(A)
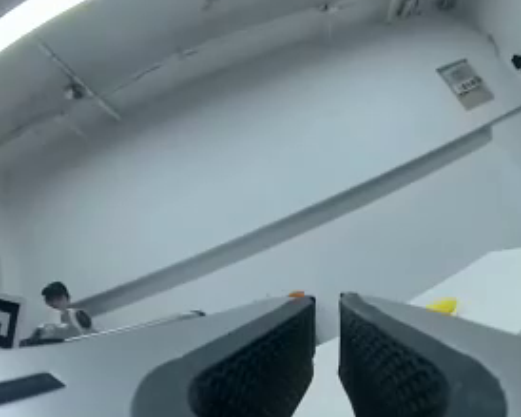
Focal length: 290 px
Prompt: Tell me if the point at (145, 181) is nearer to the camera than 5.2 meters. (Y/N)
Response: Y

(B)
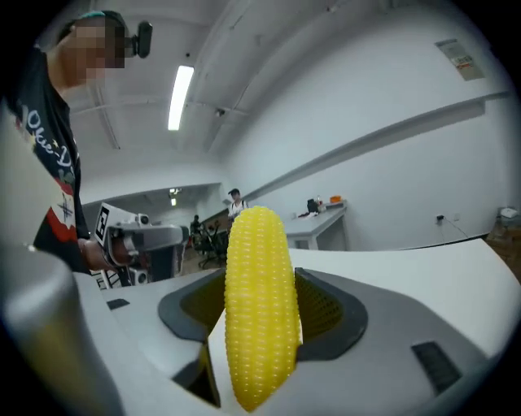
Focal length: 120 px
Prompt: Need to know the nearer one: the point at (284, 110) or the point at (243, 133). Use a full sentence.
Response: Measured from the camera, the closer of the point at (284, 110) and the point at (243, 133) is the point at (284, 110).

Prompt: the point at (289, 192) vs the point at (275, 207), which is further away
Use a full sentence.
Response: Between the point at (289, 192) and the point at (275, 207), the more distant from the lens is the point at (275, 207).

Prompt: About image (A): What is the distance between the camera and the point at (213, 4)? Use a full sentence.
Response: Relative to the camera, the point at (213, 4) sits at a depth of 2.18 meters.

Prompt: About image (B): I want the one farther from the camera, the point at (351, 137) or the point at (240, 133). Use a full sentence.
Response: When the point at (351, 137) and the point at (240, 133) are compared by camera distance, the farther is the point at (240, 133).

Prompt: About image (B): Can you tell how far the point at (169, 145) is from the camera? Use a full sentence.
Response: Seen from the camera, the point at (169, 145) lies at a depth of 2.64 meters.

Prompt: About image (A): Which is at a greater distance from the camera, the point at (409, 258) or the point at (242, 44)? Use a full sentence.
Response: In terms of distance to the camera, between the point at (409, 258) and the point at (242, 44) the larger belongs to the point at (242, 44).

